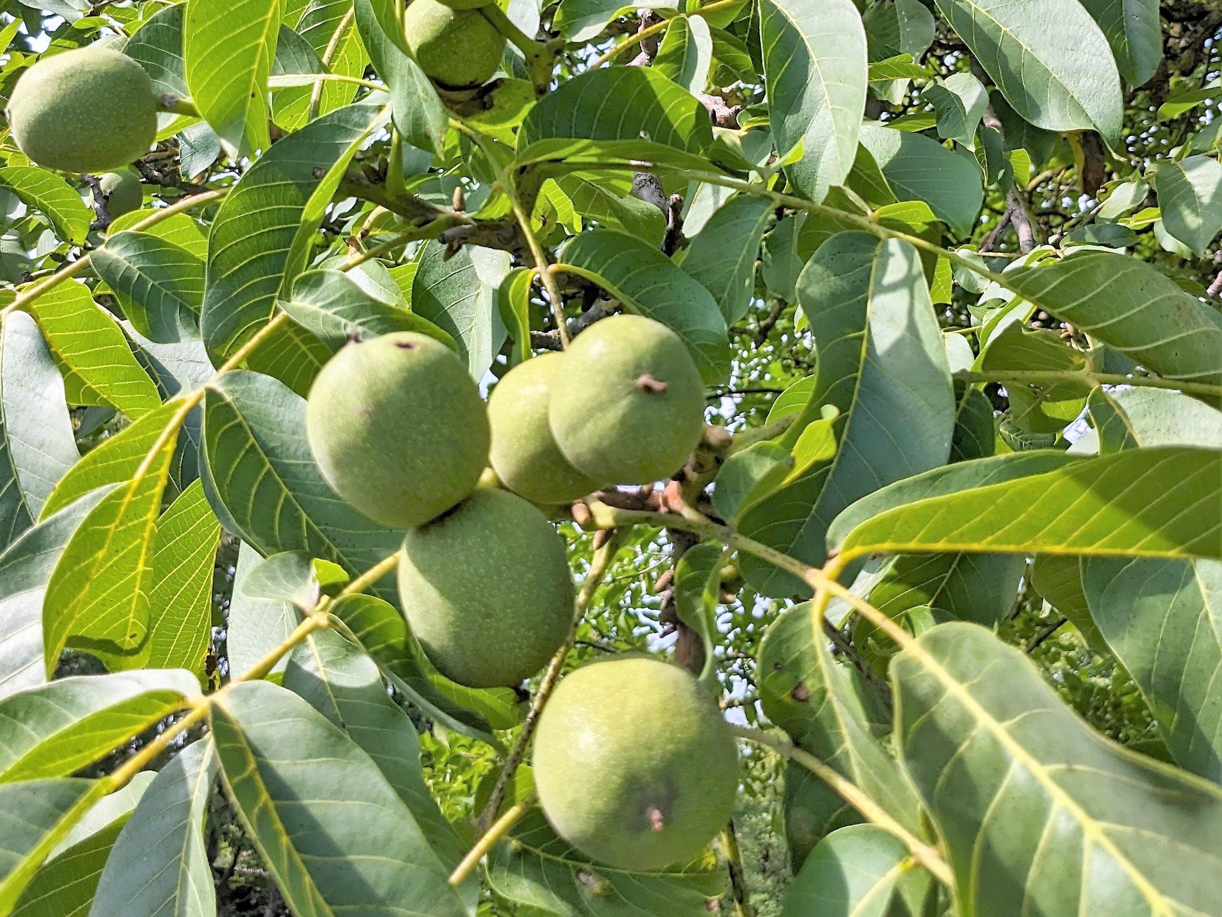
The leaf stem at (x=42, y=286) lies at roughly 60.5 centimeters from the camera.
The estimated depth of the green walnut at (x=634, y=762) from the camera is 43.1 centimeters.
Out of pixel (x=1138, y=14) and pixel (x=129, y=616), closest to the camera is pixel (x=129, y=616).
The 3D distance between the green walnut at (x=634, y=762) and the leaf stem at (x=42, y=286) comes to 27.5 centimeters.
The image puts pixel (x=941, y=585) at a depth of 50.7 centimeters.
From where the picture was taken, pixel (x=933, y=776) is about 39.2 centimeters away.
